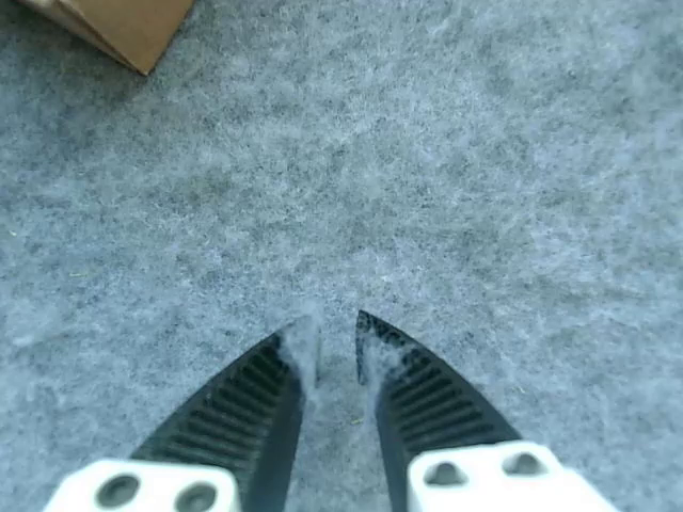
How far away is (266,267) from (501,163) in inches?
2.75

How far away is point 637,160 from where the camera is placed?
0.12m

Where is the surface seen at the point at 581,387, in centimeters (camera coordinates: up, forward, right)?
(-3.4, 12.3, 6.1)

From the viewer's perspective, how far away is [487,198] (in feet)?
0.42

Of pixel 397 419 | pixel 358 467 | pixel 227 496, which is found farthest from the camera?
pixel 358 467

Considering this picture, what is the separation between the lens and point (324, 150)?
0.444ft

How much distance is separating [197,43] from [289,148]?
0.04 meters

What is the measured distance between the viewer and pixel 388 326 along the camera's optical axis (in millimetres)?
116

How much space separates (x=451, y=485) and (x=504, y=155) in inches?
3.40

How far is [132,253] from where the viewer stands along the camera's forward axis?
0.458 ft

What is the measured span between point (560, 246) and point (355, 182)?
0.186 feet

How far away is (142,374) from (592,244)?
127 mm

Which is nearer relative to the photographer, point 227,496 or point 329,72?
point 227,496

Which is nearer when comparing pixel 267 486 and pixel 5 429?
pixel 267 486

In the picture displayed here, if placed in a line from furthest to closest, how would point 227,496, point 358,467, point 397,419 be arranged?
point 358,467 → point 397,419 → point 227,496

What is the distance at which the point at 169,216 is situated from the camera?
139mm

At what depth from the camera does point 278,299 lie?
13.4cm

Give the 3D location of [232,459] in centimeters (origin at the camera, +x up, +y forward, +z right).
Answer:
(-3.6, 8.5, -1.9)

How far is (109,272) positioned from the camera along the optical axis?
0.14 metres

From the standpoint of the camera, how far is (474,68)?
0.13 metres

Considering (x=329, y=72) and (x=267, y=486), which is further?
(x=329, y=72)

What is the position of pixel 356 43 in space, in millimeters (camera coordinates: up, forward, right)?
(60, 137, 4)

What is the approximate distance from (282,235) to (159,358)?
49 millimetres
